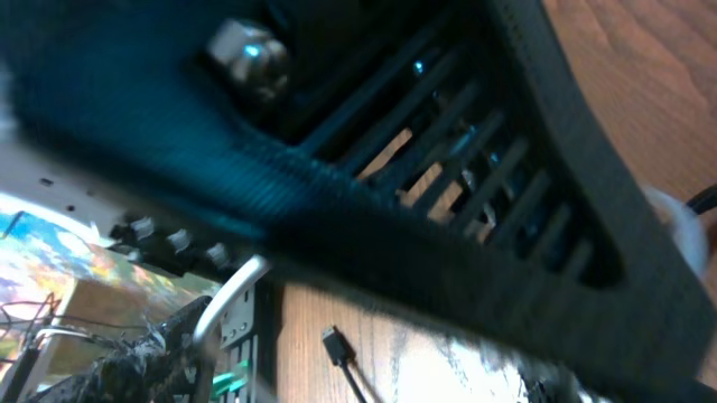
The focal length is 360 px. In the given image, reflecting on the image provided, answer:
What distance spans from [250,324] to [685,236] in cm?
35.4

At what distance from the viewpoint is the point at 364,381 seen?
0.916ft

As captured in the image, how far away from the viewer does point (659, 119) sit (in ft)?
0.705

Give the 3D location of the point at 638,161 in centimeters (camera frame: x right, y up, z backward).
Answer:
(16.8, 2.3, -21.3)

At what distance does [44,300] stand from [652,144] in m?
1.874

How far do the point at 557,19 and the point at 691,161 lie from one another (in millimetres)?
173

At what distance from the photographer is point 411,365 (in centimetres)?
25.8

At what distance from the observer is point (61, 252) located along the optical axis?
1.309 m

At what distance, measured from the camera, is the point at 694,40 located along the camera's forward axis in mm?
221

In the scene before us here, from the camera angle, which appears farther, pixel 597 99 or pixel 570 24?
pixel 570 24

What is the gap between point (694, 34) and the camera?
0.224 meters

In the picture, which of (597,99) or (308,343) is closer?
(597,99)

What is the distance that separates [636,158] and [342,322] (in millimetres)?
250

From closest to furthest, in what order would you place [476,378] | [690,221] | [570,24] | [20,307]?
1. [690,221]
2. [476,378]
3. [570,24]
4. [20,307]

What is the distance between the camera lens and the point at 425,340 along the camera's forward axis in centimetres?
26.0

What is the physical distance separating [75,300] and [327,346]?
1.504 metres

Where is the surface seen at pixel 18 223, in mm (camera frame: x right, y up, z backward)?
(-1083, -75, -1158)

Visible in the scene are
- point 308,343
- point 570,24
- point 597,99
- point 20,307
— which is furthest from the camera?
point 20,307

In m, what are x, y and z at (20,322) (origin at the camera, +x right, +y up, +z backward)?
(-1.248, -0.459, -1.345)

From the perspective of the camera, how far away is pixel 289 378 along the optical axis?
13.30 inches

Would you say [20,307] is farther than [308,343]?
Yes

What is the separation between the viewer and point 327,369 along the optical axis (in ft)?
1.020

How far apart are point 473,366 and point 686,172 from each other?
162 mm
